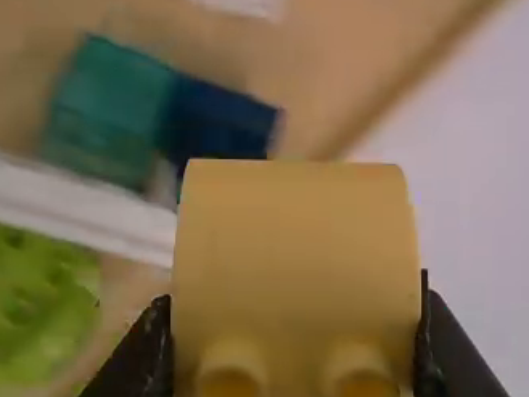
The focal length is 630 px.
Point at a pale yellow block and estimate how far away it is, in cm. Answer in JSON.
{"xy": [295, 270], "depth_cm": 8.1}
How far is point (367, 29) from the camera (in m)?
0.228
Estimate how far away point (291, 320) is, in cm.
8.0
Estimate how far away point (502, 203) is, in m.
0.251
